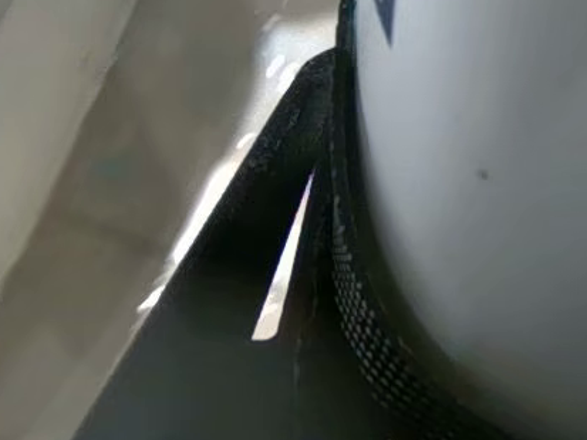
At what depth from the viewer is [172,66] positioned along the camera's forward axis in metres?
0.641

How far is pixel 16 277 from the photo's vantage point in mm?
611

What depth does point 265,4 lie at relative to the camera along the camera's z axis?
2.190 ft

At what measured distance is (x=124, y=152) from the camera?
2.046 ft

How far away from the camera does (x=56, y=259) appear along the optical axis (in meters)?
0.612

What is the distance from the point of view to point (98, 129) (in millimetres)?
624
